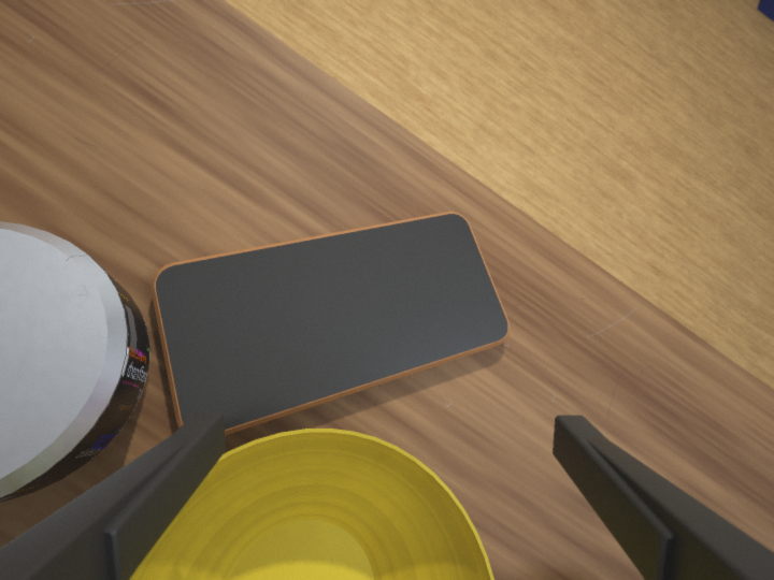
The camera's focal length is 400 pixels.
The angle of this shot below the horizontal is 66 degrees.
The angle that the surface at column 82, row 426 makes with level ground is 46 degrees.
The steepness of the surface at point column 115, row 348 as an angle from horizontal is 45 degrees.
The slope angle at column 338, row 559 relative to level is 0 degrees.
